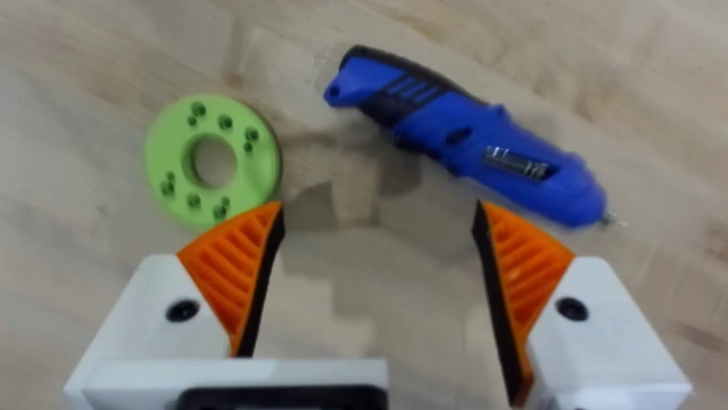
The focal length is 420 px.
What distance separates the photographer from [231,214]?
10.88 inches

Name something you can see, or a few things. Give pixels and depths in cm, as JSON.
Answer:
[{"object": "blue screwdriver", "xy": [466, 130], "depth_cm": 25.5}, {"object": "lime-green disc", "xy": [213, 156], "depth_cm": 28.6}]

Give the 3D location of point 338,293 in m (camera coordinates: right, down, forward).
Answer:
(-0.022, 0.069, 0.305)

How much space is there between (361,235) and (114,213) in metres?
0.17

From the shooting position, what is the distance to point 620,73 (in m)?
0.29

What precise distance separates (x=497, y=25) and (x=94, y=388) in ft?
0.96

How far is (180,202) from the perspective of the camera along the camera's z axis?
0.28 m

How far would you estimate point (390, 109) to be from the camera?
10.08 inches

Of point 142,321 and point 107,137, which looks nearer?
point 142,321

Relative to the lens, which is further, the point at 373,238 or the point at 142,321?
the point at 373,238

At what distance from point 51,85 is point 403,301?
0.940 feet

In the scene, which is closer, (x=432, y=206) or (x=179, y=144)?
(x=179, y=144)

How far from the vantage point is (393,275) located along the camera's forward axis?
0.30 m

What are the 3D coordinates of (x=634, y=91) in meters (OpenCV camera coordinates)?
(0.187, -0.076, 0.293)

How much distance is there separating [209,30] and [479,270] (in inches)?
9.98

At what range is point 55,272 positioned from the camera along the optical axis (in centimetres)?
29.8

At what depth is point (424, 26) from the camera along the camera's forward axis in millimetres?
285

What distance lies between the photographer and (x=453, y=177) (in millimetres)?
298
